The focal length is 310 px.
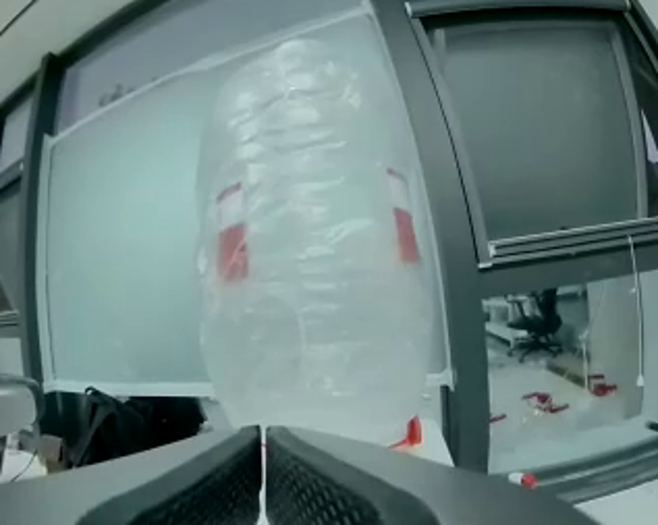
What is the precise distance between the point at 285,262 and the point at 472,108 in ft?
2.996

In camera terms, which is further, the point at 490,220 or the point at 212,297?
the point at 490,220

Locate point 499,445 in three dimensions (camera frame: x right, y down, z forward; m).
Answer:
(0.608, 0.613, 0.967)

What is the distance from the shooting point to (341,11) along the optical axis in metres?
1.036

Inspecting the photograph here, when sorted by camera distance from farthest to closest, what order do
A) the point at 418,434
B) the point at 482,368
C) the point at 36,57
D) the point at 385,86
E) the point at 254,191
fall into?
the point at 36,57 > the point at 385,86 > the point at 482,368 > the point at 418,434 > the point at 254,191

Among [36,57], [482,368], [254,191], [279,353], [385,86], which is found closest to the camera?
[279,353]

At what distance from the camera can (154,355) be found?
1018 millimetres

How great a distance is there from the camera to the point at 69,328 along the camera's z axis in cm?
110.5

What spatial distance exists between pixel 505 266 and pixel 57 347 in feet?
5.960

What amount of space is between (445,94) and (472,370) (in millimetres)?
779

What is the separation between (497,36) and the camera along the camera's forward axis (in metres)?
0.914

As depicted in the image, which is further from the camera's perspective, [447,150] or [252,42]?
[252,42]

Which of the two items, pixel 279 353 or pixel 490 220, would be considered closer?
pixel 279 353

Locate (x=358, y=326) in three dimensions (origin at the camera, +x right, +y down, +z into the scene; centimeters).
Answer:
(2.6, 5.6, 27.7)

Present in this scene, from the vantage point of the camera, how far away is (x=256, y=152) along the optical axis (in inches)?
12.30

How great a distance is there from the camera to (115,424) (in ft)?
2.681

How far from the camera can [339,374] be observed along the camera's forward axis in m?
0.266

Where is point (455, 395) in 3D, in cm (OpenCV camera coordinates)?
(35.0, 35.1, 81.0)

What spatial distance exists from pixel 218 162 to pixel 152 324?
927 millimetres

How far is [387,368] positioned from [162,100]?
1.371 metres

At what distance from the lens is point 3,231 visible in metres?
1.266

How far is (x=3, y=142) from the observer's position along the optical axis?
144.2cm

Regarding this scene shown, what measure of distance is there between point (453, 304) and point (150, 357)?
103.9cm
